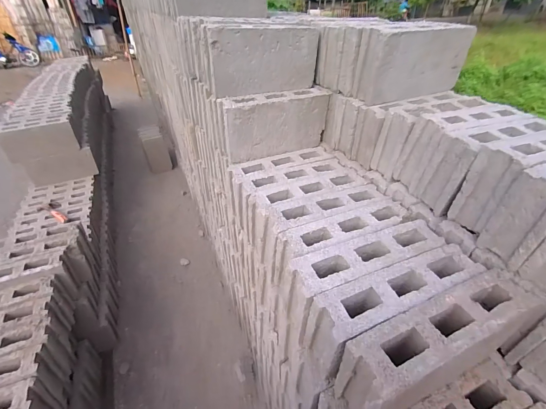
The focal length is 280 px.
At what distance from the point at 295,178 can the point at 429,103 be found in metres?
0.484

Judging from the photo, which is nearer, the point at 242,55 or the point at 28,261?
the point at 242,55

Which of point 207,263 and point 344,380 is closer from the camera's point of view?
point 344,380

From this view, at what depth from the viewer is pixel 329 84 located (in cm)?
106.2

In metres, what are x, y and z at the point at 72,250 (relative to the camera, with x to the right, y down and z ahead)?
(-0.852, 0.196, 1.209)

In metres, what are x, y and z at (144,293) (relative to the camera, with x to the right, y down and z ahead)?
(-0.808, 0.560, 1.792)

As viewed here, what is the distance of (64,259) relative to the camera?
1170 mm

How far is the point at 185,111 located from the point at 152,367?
1.304 m

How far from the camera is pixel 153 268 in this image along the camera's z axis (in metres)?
1.934

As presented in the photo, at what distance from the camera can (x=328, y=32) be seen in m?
0.996

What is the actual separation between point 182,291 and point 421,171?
1588mm

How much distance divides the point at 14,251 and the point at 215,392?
1.065 m

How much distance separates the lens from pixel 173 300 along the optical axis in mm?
1797

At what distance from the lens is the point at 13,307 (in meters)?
1.007

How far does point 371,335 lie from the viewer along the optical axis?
1.632ft

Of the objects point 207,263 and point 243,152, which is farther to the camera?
point 207,263

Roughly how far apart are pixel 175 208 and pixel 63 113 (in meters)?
1.074

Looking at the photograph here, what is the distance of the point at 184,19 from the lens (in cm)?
102.4

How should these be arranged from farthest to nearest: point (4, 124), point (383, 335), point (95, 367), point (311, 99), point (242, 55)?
point (4, 124), point (95, 367), point (311, 99), point (242, 55), point (383, 335)

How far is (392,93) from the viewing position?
3.036ft

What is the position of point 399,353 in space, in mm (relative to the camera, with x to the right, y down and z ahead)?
(234, 276, 526)

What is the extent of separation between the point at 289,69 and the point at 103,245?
1.564m

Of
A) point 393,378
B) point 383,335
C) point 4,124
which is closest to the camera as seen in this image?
point 393,378
